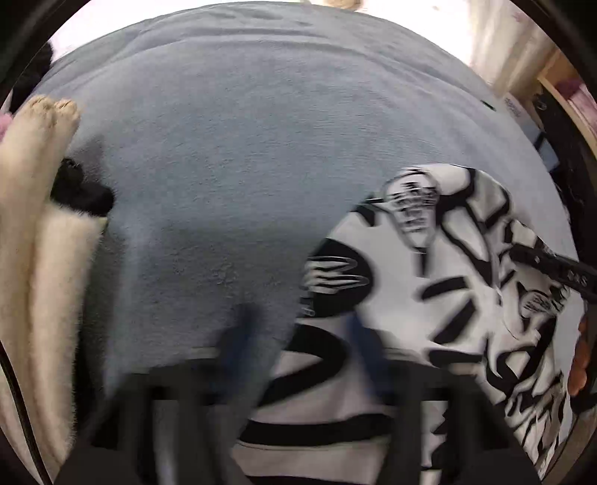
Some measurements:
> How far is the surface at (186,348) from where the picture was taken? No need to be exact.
9 centimeters.
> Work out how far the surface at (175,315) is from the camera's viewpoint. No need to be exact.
10 centimeters.
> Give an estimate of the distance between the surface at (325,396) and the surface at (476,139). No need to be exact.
34 centimeters.
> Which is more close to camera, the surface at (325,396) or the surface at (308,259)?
The surface at (325,396).
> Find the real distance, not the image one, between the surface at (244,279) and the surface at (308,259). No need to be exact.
3 centimeters.
